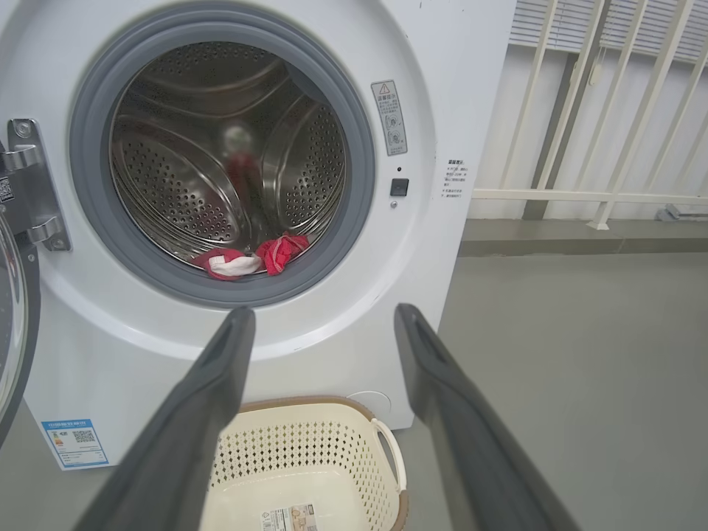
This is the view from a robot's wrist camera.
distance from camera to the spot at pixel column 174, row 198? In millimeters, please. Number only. 746
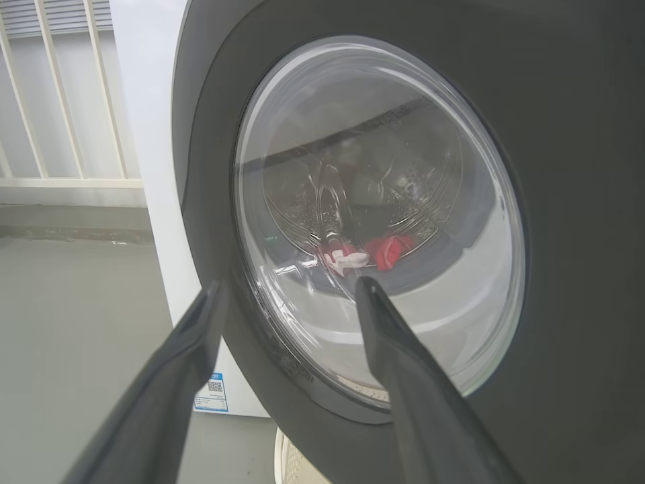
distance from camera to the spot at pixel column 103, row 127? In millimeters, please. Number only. 1176
